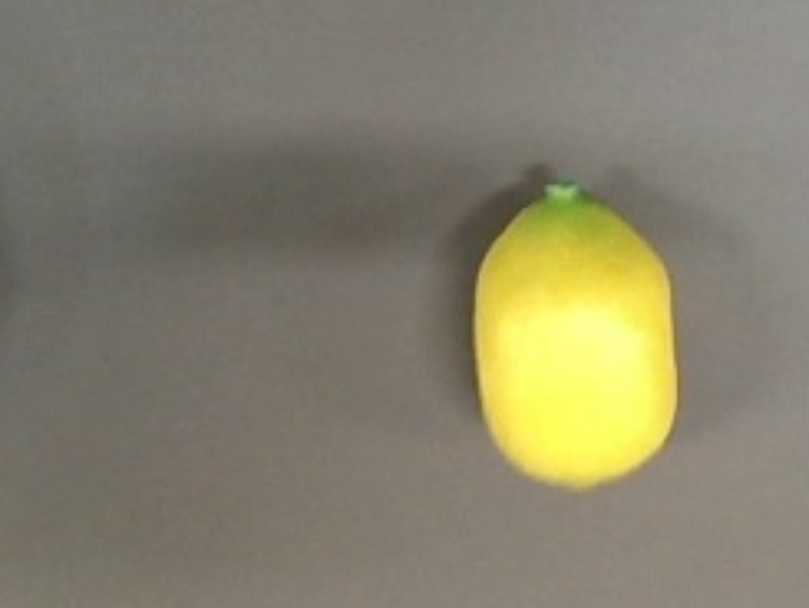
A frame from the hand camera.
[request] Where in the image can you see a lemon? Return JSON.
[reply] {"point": [576, 342]}
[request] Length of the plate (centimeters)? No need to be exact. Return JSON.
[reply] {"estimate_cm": null}
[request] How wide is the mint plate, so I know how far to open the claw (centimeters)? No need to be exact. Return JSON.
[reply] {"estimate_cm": null}
